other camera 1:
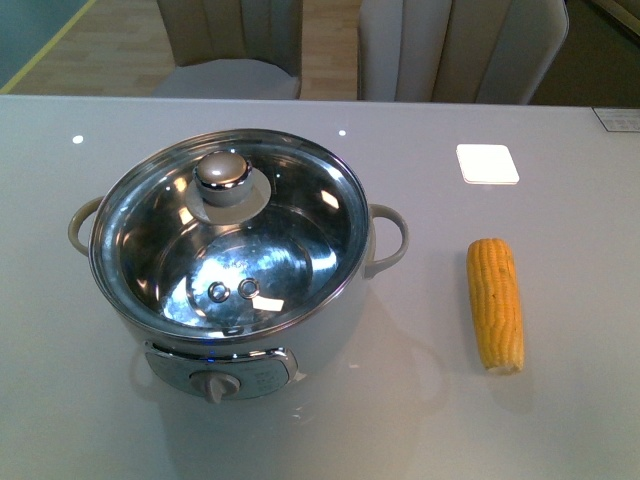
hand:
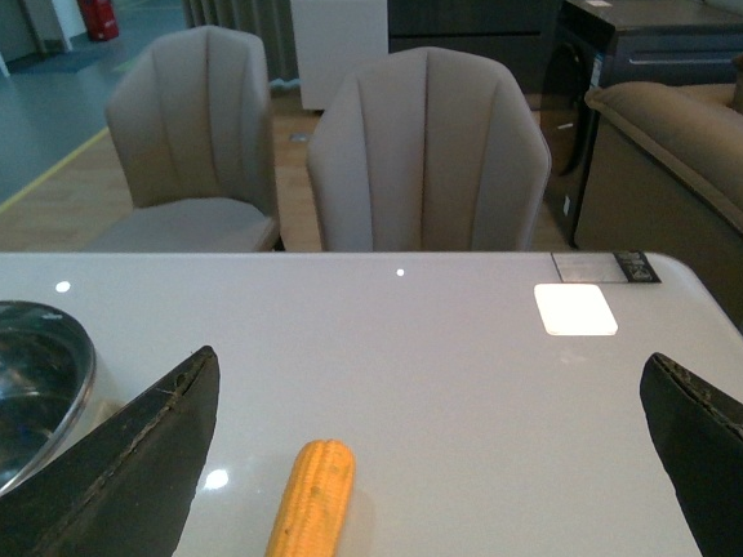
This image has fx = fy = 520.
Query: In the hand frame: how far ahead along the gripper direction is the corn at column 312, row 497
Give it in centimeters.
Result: The along-axis distance from the fingertips to the corn at column 312, row 497 works out to 16.2cm.
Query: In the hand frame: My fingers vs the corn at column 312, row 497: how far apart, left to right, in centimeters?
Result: For the fingers to line up with the corn at column 312, row 497, the hand should shift 6.4cm to the left.
